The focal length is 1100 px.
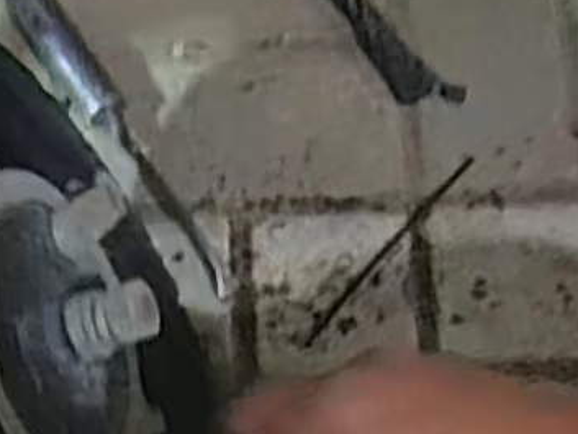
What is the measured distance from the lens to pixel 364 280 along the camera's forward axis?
60.6cm

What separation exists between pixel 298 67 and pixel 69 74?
0.131 m

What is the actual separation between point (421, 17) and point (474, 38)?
34 mm

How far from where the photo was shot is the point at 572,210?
0.616 metres

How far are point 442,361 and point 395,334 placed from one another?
0.304 m

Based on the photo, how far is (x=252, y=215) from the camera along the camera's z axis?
2.023 feet

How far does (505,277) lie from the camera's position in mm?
604

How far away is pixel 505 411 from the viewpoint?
0.284 metres

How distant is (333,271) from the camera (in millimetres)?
608

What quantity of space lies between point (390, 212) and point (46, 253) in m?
0.250

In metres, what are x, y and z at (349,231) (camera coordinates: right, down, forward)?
(0.034, 0.008, 0.614)

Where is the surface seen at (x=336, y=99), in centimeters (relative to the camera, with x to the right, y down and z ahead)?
(2.8, -6.8, 63.4)

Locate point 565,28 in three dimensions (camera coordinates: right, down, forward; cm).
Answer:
(16.4, -11.1, 65.2)

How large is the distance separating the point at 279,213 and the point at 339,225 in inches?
1.36

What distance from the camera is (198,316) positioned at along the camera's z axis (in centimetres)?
59.5

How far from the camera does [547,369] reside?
23.32 inches

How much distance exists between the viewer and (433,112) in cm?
62.9

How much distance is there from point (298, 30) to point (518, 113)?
0.137 meters
